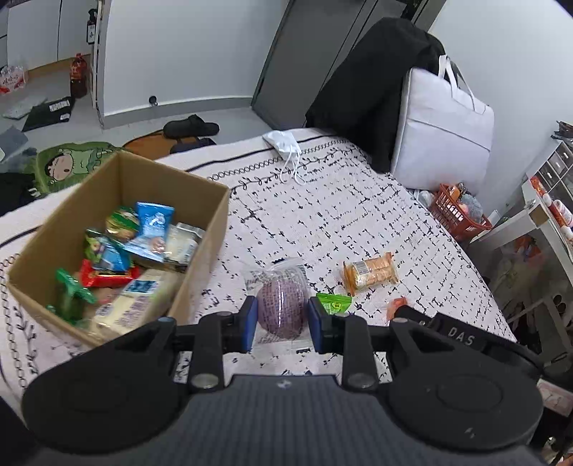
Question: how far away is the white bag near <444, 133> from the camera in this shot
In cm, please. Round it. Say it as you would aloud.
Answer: fifty-one centimetres

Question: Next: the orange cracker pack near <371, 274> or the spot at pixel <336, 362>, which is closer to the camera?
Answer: the spot at pixel <336, 362>

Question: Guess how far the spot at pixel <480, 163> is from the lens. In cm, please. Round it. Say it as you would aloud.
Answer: fifty-eight centimetres

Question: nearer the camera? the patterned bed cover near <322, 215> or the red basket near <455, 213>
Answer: the patterned bed cover

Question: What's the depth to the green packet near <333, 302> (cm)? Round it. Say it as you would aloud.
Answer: thirty-one centimetres

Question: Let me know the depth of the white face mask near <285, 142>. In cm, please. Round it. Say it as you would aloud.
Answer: forty-six centimetres

